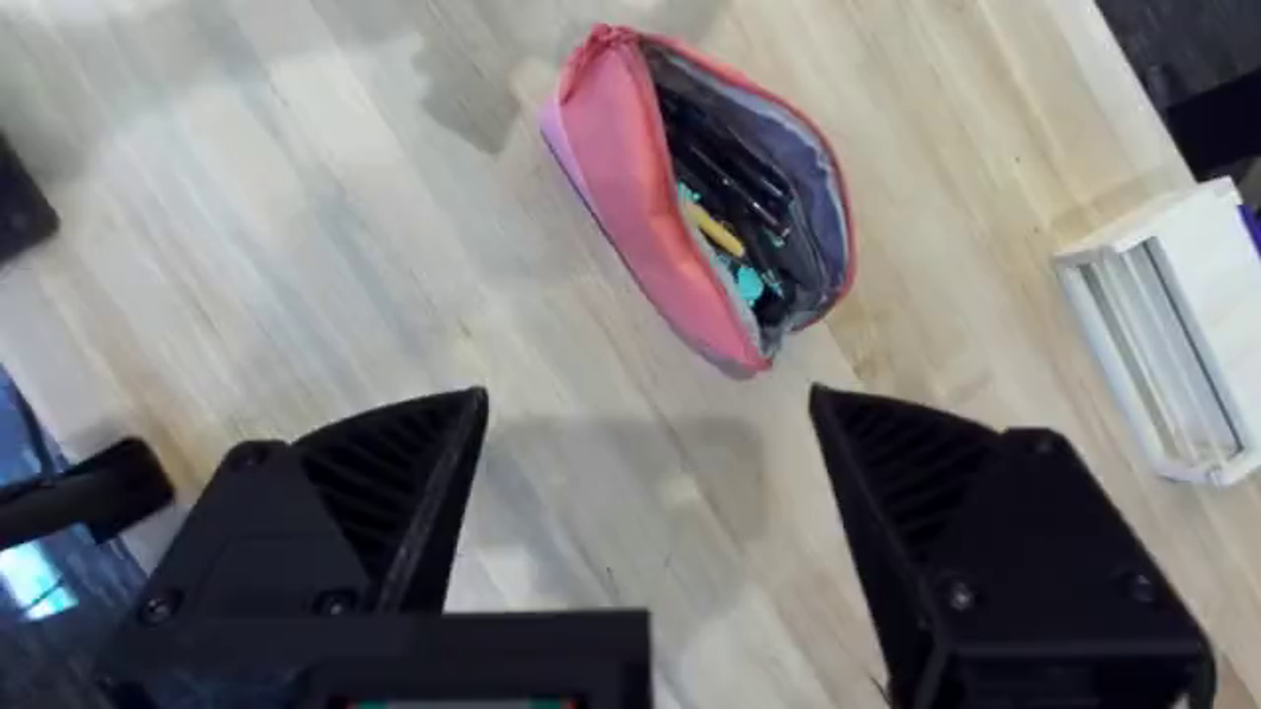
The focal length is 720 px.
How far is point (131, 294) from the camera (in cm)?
44.0
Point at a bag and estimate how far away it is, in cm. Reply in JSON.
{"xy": [698, 164], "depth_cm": 46.2}
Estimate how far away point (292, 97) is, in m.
0.457
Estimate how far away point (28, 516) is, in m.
0.340
